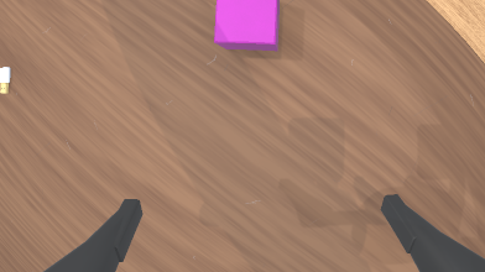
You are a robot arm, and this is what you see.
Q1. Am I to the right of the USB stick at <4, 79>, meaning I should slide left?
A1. Yes.

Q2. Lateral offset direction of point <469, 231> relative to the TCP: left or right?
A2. Right.

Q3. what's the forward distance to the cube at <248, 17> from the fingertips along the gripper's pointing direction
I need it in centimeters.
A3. Roughly 9.7 cm.

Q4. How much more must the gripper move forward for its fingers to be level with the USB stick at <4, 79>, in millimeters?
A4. Roughly 167 mm.

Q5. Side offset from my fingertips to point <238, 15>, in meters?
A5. Left 0.011 m.

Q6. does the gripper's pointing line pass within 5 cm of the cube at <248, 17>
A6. No.

